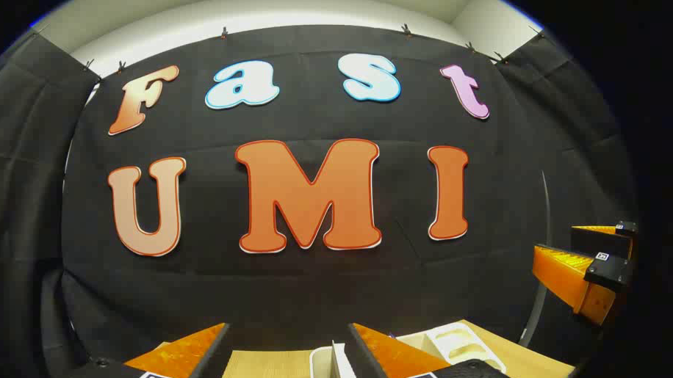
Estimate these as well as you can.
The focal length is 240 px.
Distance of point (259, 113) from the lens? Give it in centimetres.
62.5 cm
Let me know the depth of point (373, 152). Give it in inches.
25.8 in
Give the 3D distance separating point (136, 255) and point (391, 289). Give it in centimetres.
80.5 cm
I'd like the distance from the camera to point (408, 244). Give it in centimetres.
63.8 cm
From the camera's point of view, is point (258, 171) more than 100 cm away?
No
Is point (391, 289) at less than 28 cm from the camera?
No
